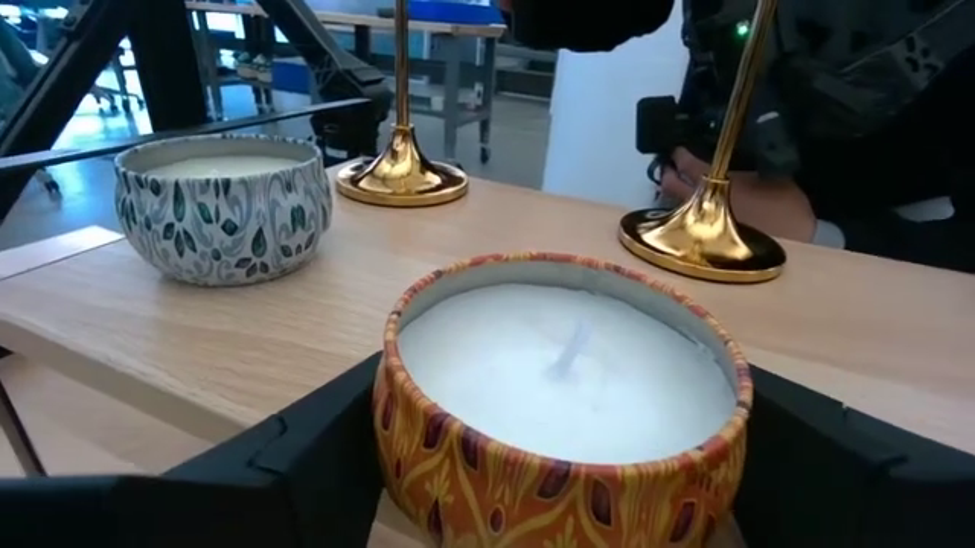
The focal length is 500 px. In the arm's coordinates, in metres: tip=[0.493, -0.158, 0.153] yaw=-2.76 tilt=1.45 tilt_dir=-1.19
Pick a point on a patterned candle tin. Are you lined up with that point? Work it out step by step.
Patterned candle tin: at (224, 204)
Going straight down, the gripper lands at: (536, 364)
Error right in the picture ≈ -0.084 m
Error up in the picture ≈ 0.039 m
Picture right, in the arm's axes = (cos(yaw), sin(yaw)) = (cos(-2.76), sin(-2.76)) = (-0.928, -0.372)
Picture up, in the arm's axes = (-sin(yaw), cos(yaw)) = (0.372, -0.928)
Move = error right × picture right + error up × picture up = -0.084 × (-0.928, -0.372) + 0.039 × (0.372, -0.928) = (0.092, -0.005) m
Goal = tip + move = (0.493, -0.158) + (0.092, -0.005) = (0.585, -0.163) m
Length of the move = √(0.092² + (-0.005)²) = 0.092 m
Lined up (within 0.02 m)? 0.092 ≥ 0.02, so no
